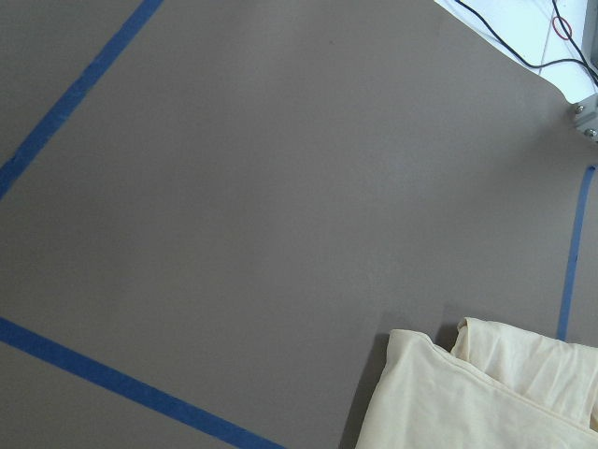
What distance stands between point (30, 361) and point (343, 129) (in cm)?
24.2

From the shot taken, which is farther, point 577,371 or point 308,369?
point 577,371

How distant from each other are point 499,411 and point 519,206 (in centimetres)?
16.8

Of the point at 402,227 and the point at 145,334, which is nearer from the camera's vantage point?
the point at 145,334

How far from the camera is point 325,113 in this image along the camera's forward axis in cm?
32.2

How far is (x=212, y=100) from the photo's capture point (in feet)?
0.950

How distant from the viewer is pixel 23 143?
0.240 m

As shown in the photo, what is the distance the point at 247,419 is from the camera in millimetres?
245

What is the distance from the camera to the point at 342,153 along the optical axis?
31.8 cm

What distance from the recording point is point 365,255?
0.992 feet

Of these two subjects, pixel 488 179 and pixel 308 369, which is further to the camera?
pixel 488 179

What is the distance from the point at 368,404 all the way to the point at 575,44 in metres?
0.676

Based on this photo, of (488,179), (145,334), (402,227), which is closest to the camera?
(145,334)

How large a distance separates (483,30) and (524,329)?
427 mm

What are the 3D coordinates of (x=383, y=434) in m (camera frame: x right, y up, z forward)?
(0.052, -0.128, 0.268)

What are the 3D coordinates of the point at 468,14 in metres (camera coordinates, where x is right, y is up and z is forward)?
(0.226, 0.283, 0.578)

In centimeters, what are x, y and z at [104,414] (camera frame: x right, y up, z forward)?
(-9.9, -9.5, 22.0)

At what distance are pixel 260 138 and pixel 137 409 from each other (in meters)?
0.179

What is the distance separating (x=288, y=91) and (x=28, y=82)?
162 millimetres

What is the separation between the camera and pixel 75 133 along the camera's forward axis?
251 millimetres

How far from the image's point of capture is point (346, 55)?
13.52 inches

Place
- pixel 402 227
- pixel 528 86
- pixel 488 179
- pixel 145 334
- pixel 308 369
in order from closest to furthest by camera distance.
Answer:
pixel 145 334, pixel 308 369, pixel 402 227, pixel 488 179, pixel 528 86

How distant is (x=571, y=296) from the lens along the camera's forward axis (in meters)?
0.369
